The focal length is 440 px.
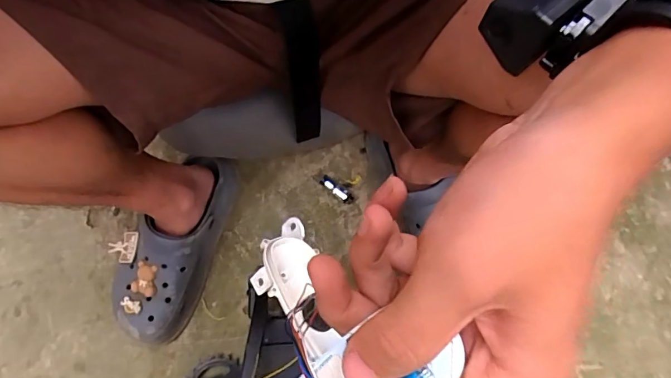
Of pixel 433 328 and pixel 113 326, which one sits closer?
pixel 433 328

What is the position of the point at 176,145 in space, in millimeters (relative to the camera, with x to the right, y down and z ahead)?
(-216, -59, 598)

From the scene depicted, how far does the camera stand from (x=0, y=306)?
2.050ft

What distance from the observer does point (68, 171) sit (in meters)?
0.367

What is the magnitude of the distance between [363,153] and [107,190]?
36.1 centimetres

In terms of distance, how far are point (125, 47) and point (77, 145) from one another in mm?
90

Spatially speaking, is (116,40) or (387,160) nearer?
(116,40)

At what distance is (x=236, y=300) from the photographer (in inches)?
24.63

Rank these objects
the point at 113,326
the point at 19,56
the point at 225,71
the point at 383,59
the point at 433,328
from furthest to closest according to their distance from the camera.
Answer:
the point at 113,326
the point at 225,71
the point at 383,59
the point at 19,56
the point at 433,328

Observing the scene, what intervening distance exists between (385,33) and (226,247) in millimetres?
396

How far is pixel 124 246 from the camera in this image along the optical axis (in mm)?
591

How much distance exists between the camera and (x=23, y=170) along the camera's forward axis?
33.2cm

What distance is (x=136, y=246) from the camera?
0.583 meters

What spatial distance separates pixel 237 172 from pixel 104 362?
1.042 ft

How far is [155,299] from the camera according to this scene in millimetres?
573

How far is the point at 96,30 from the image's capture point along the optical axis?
12.82 inches

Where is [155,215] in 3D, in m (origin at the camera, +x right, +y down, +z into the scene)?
(-0.214, 0.031, 0.525)

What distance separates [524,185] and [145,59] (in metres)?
0.333

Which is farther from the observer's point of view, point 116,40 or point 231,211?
point 231,211

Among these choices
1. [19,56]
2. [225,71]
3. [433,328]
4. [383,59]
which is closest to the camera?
[433,328]

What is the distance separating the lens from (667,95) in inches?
5.65

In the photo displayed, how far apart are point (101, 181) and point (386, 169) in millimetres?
374

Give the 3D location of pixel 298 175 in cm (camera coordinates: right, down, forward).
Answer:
(-5.6, -2.1, 66.4)
